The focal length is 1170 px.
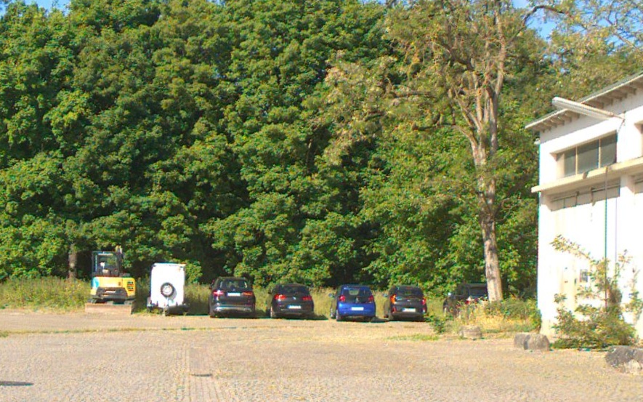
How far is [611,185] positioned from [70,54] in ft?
129

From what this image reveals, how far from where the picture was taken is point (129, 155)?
197 feet

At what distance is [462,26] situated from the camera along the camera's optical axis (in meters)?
32.9

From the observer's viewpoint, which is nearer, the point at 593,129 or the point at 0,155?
the point at 593,129

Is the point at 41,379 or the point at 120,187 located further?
the point at 120,187

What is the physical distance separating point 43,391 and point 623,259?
14404 mm

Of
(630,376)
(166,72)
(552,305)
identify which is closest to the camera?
(630,376)

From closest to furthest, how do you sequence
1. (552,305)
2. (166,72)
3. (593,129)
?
(593,129) → (552,305) → (166,72)

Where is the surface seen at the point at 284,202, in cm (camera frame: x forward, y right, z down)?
(6124, -196, 9)

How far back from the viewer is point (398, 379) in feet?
62.6

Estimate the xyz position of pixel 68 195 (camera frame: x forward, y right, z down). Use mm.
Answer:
(60894, -13254, -332)

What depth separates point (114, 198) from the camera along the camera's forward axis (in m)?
59.2

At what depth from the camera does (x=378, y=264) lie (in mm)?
61315

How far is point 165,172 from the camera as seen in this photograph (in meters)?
61.9

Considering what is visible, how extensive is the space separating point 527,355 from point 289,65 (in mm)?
39455

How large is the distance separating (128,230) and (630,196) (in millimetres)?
36068

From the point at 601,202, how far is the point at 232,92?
119 feet

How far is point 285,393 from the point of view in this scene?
17.0m

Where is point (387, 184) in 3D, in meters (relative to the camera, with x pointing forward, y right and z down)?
(61.78, 3.40, -0.82)

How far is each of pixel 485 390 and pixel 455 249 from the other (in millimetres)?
41489

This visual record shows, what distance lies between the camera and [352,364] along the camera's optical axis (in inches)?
901

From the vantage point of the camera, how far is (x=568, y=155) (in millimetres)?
31530

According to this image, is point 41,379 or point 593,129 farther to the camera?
point 593,129
